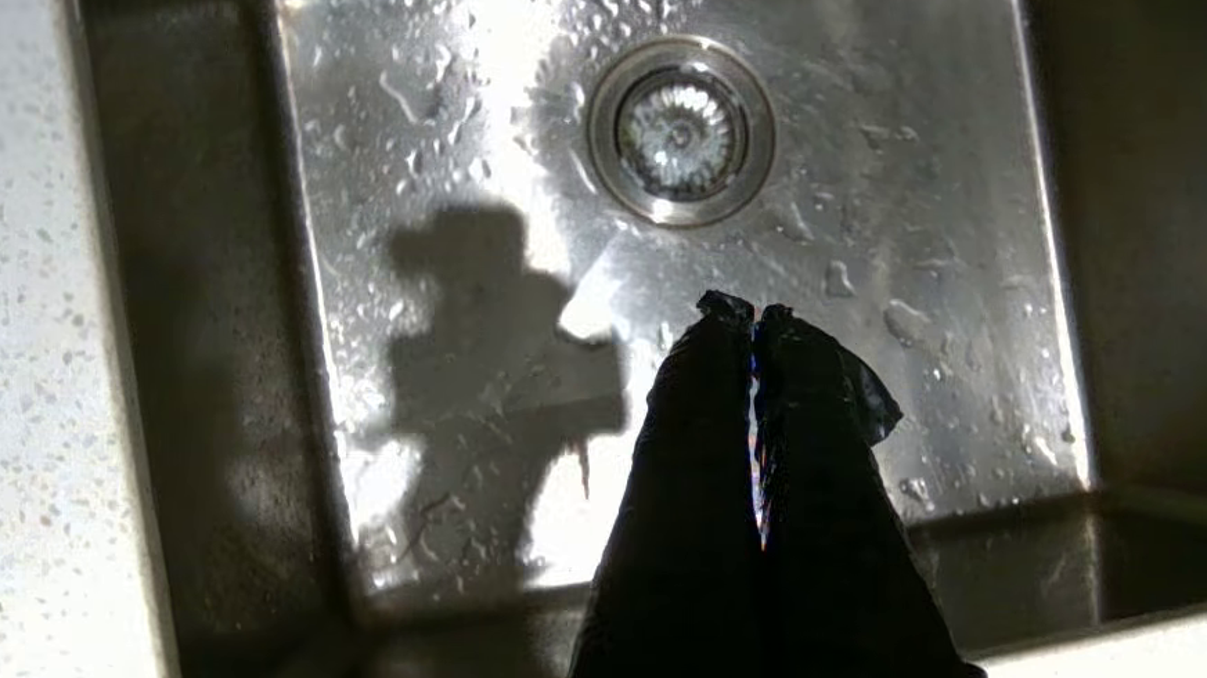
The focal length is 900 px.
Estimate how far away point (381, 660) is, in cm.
48.2
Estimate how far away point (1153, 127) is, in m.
0.465
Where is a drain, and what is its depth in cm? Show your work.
Location: (677, 107)
Endpoints: (681, 38), (681, 224)
Span in the image = 224 - 38 = 186 px
Physical span ~ 11.3 cm
Distance from the camera = focal length * physical span / span in the image = 900 * 11.3 / 186 = 54.7 cm
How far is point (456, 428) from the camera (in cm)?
53.9
